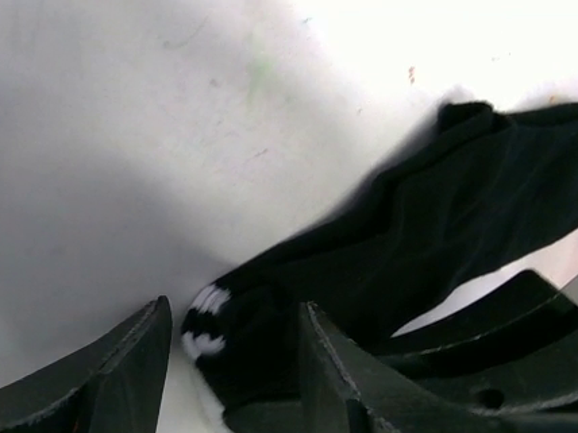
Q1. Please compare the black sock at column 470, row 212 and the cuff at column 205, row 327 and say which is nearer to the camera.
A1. the cuff

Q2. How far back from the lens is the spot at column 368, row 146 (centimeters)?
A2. About 18.1 centimeters.

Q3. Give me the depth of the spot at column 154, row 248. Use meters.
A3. Looks like 0.139 meters.

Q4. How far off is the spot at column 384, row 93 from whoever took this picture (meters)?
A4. The spot at column 384, row 93 sits about 0.175 meters away.

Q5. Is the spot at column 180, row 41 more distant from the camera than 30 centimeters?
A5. No

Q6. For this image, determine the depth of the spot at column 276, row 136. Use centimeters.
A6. The depth is 15.2 centimeters.

